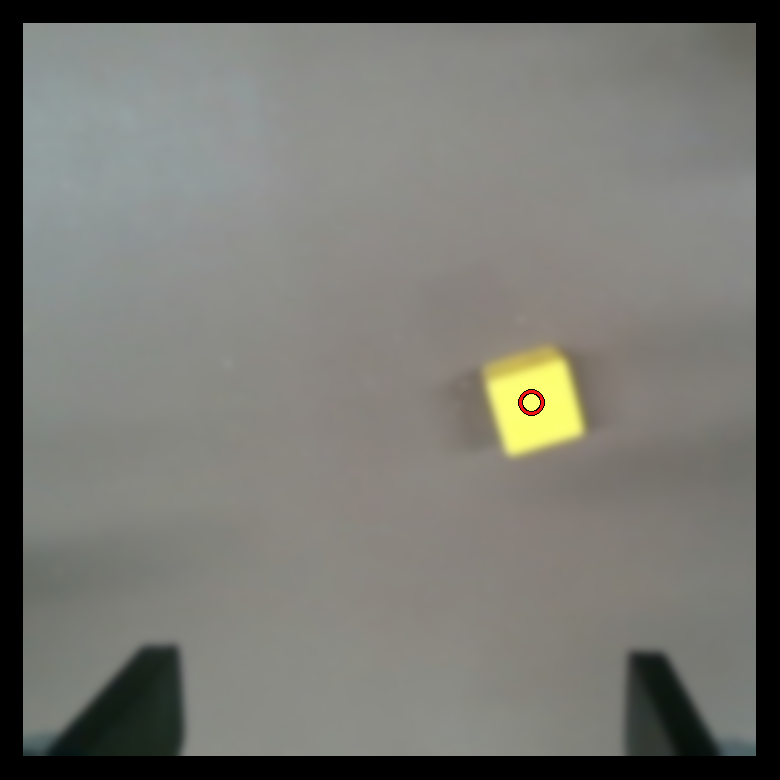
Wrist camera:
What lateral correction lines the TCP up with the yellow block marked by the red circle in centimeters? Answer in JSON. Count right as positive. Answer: {"right_cm": 5.5}
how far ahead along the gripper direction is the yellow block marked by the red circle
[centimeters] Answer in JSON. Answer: {"estimate_cm": 29.1}
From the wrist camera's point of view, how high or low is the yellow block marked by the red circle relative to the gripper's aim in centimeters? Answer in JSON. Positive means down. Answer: {"down_cm": -2.2}
